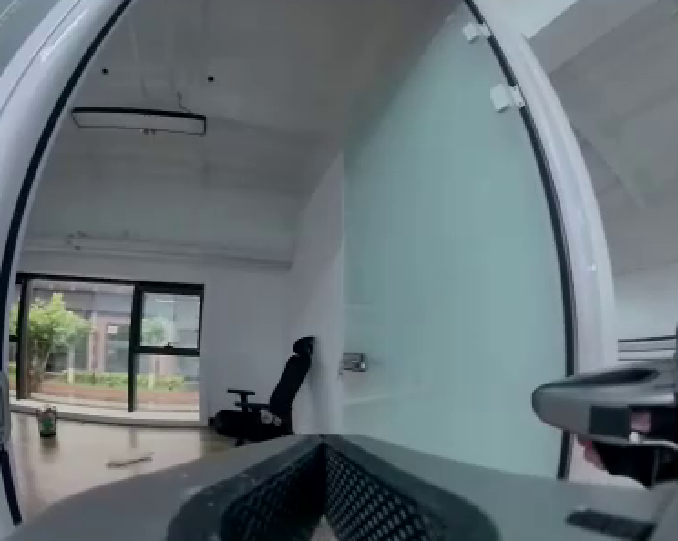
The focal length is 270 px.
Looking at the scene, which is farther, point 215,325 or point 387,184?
point 215,325

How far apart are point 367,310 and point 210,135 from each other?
2.943 m

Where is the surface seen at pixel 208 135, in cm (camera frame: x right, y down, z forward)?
(-148.8, -160.7, 287.3)

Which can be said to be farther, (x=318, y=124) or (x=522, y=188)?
(x=318, y=124)

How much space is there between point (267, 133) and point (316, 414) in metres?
2.988

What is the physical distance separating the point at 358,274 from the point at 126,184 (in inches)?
139.72

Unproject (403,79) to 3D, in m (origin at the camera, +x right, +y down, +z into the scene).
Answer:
(0.296, -0.858, 1.106)

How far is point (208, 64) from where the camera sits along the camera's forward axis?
205.4 cm

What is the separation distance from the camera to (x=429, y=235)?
0.895m

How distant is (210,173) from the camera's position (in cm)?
342.3

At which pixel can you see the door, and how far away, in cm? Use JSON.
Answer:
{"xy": [441, 286], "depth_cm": 82.5}

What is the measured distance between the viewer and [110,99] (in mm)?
2095

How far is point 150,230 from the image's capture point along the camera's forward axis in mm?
3027

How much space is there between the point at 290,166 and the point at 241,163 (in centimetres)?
64.7

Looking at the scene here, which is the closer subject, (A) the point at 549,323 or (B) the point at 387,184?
(A) the point at 549,323

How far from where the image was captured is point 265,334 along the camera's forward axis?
11.066ft

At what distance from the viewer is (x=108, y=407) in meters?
2.667

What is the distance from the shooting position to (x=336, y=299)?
6.440 ft
